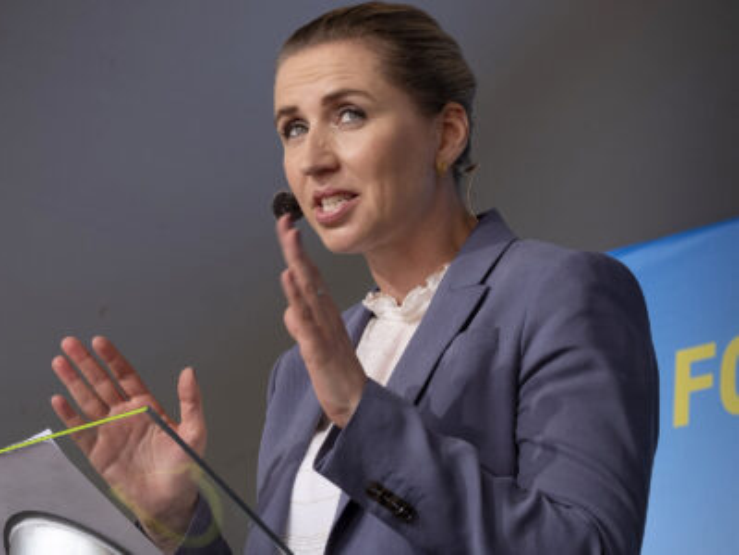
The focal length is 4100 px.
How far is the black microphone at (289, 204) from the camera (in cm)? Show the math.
Opposite edges: (271, 207), (301, 207)
Real size parallel to the image plane ≈ 2.4 cm
Size in pixels = 301 − 271 = 30 px
Depth = focal length × real size / size in pixels = 4100 × 2.4 / 30 = 328.0 cm
